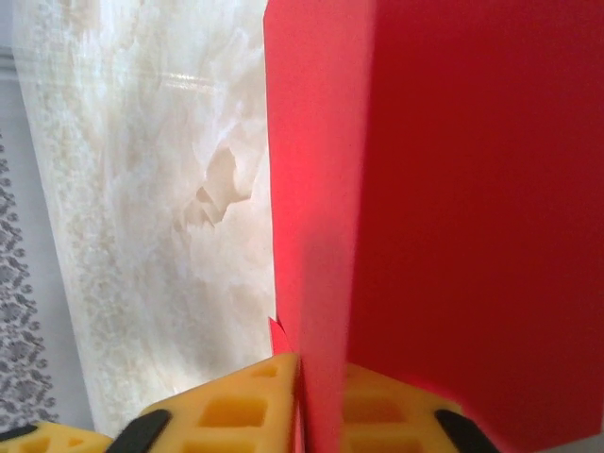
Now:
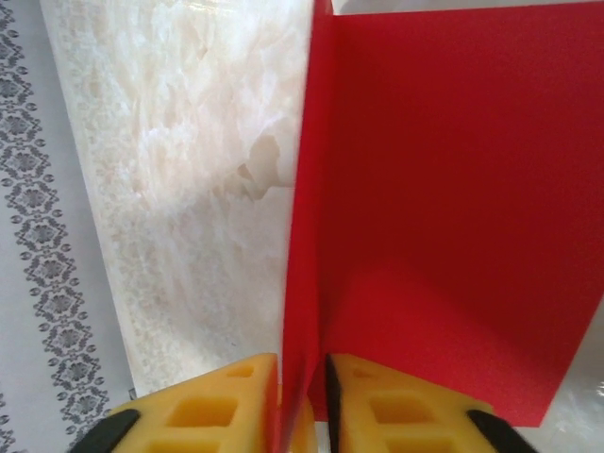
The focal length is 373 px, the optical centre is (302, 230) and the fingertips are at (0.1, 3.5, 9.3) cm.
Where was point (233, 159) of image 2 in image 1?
[191, 185]
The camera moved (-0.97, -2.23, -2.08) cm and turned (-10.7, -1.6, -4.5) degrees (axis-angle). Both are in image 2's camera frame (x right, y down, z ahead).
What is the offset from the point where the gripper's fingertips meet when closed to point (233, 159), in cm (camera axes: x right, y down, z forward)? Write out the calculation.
Same point in image 1: (191, 185)
Lens distortion: small
Without the rotation = (191, 185) rotated by (10.7, 1.6, 4.5) degrees = (205, 104)
Disparity in y = 104 - 159 = -55 px
Pixels from centre = 104 - 230 = -126 px
Depth = (focal length * move down - pixels from centre * move ahead) / disparity = (373 * (-2.23) - (-126) * (-2.08)) / (-55) = (-831.79 - 262.08) / (-55) = -1093.87 / (-55) = 19.9 cm
Right of the camera = (x - centre x) * depth / focal length = (233 - 302) * 19.9 / 373 = -3.7 cm
Down from the camera = (y - centre y) * depth / focal length = (159 - 230) * 19.9 / 373 = -3.8 cm
From the fingertips = (right, down, depth) - fingertips = (-3.7, -3.8, 19.9) - (0.1, 3.5, 9.3) = (-3.8, -7.3, 10.6) cm
Between the fingers? no
